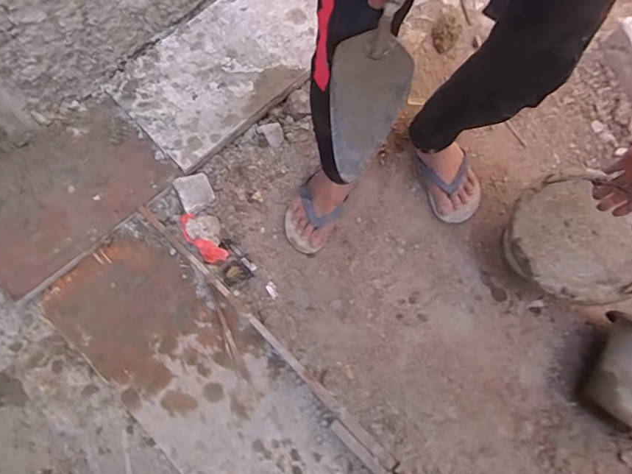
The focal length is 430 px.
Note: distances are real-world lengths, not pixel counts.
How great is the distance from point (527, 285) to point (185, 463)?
78.8 centimetres

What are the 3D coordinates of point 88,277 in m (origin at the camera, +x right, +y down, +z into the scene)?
(-0.482, 0.087, 0.878)

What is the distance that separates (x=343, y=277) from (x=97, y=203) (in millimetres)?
560

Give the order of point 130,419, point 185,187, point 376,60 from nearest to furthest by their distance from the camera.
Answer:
point 376,60 → point 130,419 → point 185,187

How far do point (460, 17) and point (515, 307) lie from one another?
74.8cm

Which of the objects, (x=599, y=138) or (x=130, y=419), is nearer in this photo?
(x=130, y=419)

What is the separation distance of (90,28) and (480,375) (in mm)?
1086

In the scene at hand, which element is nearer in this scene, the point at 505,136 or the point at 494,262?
the point at 494,262

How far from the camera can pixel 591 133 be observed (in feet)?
3.443

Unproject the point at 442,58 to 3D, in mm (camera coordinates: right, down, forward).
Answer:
(313, -444, 1083)

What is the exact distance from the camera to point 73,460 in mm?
820

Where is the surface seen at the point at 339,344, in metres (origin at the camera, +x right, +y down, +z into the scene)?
(0.048, 0.227, 0.903)

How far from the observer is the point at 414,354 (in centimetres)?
90.2

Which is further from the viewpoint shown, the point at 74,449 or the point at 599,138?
the point at 599,138

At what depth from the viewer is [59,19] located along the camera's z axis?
799 mm

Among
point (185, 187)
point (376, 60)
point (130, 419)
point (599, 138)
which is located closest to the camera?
point (376, 60)

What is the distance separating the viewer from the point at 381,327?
0.914 m

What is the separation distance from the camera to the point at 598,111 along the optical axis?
3.469 feet

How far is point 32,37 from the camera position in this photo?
30.83 inches

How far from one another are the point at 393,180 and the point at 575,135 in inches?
17.71

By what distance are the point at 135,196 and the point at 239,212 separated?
230 millimetres

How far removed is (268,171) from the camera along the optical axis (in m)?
0.993

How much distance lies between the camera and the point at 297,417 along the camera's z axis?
827mm
